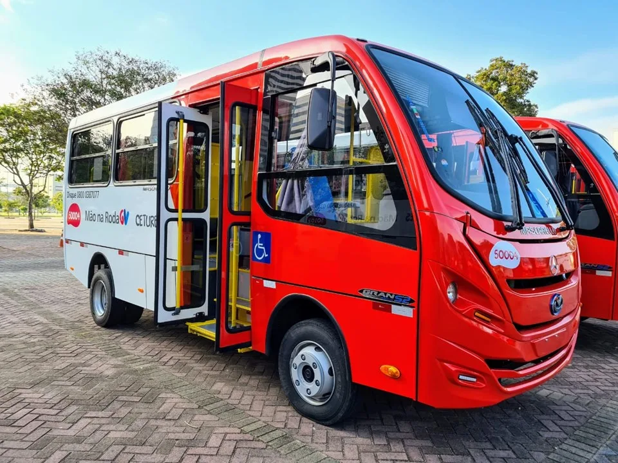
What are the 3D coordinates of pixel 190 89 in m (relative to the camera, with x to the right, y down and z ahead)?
(-1.31, -1.57, 5.15)

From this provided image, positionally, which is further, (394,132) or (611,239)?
(611,239)

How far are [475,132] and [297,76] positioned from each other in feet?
4.89

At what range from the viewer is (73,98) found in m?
19.4

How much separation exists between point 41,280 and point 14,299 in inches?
92.1

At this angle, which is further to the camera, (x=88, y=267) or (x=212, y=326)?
(x=88, y=267)

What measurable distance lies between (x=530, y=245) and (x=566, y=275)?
660 millimetres

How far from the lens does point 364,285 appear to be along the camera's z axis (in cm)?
326

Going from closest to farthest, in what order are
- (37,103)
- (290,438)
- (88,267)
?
(290,438) < (88,267) < (37,103)

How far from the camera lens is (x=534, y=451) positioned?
11.2 ft

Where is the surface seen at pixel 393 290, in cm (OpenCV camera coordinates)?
(56, 39, 310)

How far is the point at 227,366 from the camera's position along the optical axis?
503cm

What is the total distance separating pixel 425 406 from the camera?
13.6 feet

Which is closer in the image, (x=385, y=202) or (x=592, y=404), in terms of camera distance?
(x=385, y=202)

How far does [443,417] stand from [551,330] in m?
1.21

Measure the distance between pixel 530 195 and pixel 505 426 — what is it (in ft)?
6.15

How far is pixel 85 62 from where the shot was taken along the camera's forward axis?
62.8 ft

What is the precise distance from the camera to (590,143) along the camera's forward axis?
5840 mm

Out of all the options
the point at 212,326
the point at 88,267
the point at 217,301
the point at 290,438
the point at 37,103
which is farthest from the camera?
the point at 37,103

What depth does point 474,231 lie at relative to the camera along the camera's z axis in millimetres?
2924

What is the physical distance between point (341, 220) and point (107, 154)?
425 centimetres

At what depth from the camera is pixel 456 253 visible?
9.42ft

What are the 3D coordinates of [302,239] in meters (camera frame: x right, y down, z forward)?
(-0.05, 0.06, 3.71)
